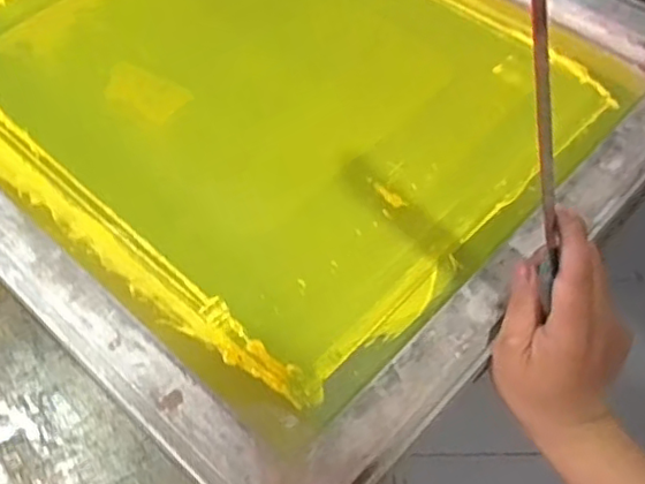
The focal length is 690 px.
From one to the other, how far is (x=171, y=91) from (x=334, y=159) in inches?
5.93

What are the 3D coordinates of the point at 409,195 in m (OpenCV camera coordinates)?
(0.061, -0.033, 0.509)

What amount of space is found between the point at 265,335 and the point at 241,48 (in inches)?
11.39

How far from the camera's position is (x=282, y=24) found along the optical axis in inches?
24.84

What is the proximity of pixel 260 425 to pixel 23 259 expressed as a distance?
0.612 ft

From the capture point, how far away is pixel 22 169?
1.663 feet

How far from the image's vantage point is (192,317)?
1.450 feet

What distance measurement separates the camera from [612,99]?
0.574 m

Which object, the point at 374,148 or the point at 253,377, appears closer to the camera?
the point at 253,377

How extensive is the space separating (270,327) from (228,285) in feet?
0.141

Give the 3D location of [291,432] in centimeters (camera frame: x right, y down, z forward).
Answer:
(-1.9, 11.3, 40.3)

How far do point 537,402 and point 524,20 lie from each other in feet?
1.197

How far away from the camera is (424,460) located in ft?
4.093

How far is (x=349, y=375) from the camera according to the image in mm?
425

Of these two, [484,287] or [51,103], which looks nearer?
[484,287]

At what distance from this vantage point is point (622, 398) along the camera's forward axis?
1.473 metres

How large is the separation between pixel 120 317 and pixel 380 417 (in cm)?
16.6

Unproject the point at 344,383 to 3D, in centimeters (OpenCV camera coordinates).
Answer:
(1.3, 8.7, 42.1)

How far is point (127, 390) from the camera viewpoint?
388 millimetres

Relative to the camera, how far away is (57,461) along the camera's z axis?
1.305 feet
